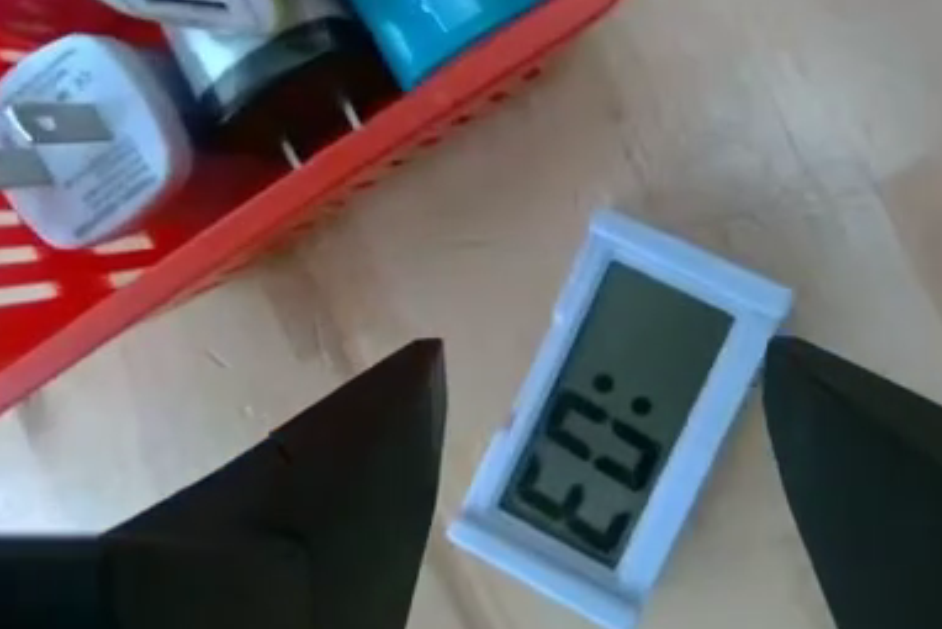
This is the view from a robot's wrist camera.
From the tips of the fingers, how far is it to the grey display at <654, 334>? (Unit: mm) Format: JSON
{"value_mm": 15}
